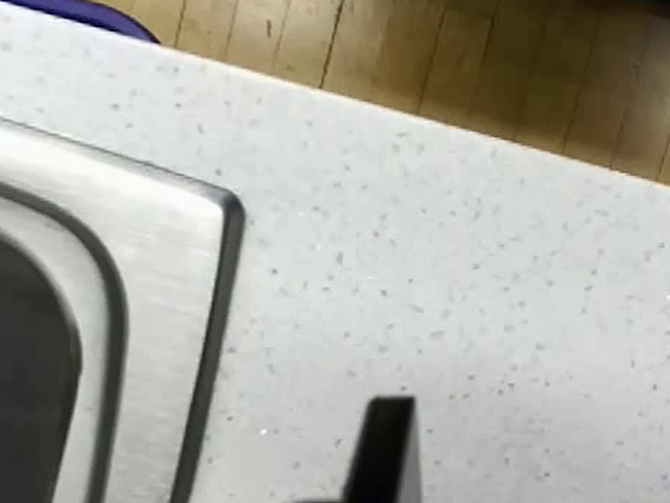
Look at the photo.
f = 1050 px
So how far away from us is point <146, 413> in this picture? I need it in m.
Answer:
0.397
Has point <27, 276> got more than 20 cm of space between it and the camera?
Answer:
Yes.
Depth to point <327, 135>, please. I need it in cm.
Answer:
38.6
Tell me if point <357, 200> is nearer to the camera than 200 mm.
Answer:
No.
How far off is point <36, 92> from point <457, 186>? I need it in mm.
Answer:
153
